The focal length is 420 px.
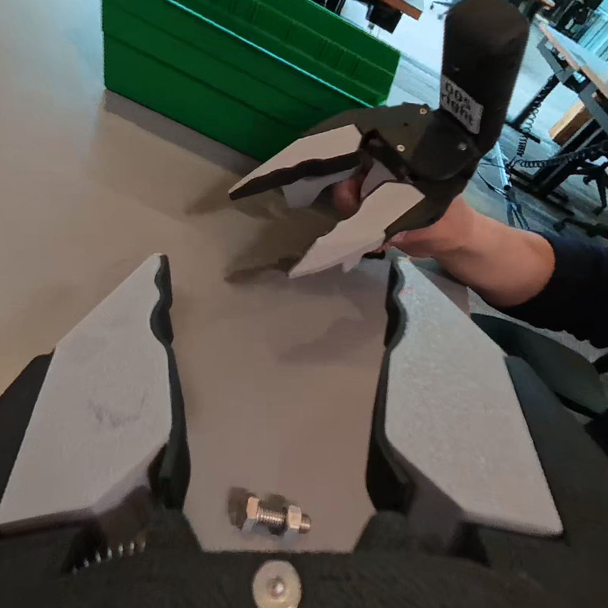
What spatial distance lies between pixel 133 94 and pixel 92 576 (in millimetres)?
435

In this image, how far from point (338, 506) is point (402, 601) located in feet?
0.70

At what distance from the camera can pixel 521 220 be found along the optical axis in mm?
2534

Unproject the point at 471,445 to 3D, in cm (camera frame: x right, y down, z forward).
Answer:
(2.8, 2.4, 7.3)

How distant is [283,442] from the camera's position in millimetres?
256

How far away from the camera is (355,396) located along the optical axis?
0.30 metres

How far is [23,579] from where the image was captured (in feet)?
0.17

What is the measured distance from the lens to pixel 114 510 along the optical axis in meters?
0.06

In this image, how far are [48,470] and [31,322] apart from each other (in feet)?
0.66

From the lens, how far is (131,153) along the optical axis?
1.151 ft

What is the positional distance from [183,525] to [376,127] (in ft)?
0.94

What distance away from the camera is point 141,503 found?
67 mm

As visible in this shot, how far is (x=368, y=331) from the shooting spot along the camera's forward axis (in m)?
0.34

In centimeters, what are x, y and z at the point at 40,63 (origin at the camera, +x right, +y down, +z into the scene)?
(-24.4, -22.3, 37.0)

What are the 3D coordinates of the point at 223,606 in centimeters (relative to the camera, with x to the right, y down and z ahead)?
(-0.9, 3.4, 4.9)

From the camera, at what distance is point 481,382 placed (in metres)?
0.09
